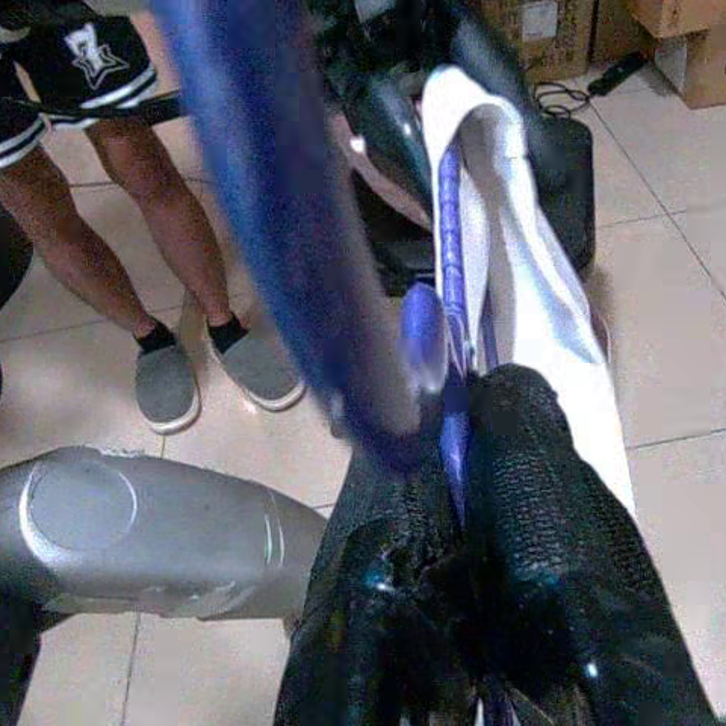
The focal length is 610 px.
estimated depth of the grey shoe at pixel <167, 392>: 1159 millimeters
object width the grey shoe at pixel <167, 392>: 114 millimeters
